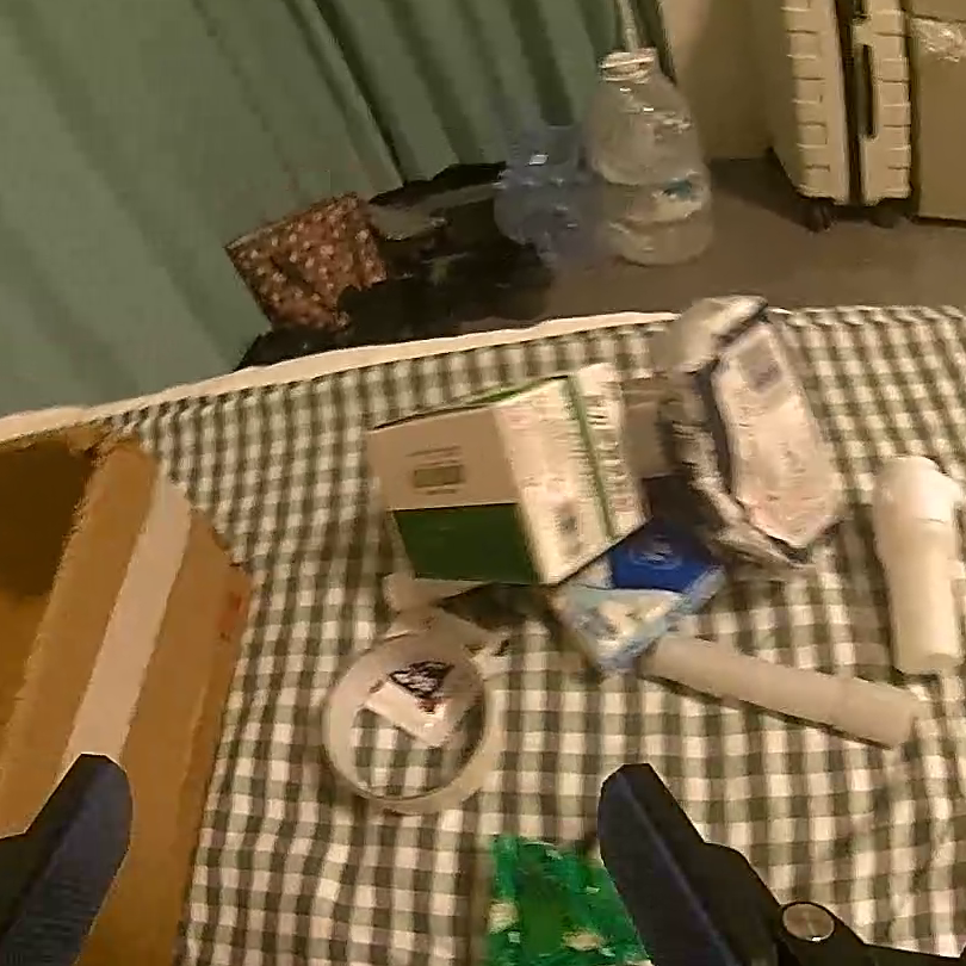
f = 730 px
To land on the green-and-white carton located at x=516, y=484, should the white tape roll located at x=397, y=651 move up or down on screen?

up

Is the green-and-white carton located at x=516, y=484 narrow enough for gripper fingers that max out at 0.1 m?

yes

